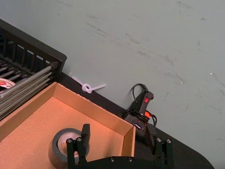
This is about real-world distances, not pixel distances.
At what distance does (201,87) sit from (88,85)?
0.29 meters

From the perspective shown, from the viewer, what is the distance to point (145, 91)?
35.3 centimetres

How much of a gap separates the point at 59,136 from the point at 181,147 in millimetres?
342

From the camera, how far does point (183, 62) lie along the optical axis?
313 millimetres

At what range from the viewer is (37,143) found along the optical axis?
224 millimetres

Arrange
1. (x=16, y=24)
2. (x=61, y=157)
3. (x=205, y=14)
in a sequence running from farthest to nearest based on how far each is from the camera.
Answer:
(x=16, y=24)
(x=205, y=14)
(x=61, y=157)

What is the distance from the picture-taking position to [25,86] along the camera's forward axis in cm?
21.6

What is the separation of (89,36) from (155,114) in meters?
0.27

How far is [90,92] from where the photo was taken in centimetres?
38.8

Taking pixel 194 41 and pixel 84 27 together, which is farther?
pixel 84 27

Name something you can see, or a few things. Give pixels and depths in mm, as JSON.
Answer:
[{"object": "silver tape", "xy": [61, 149], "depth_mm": 222}]

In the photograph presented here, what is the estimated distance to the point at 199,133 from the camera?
37.9cm

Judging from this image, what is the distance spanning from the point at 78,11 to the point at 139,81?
227 mm

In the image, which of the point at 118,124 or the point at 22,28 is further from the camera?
the point at 22,28

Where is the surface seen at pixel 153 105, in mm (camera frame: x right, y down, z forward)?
(109, 53, 379)

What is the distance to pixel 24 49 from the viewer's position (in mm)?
289

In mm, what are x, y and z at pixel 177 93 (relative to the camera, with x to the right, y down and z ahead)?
(162, 18, 347)

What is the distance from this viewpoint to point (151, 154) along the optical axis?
0.32 metres
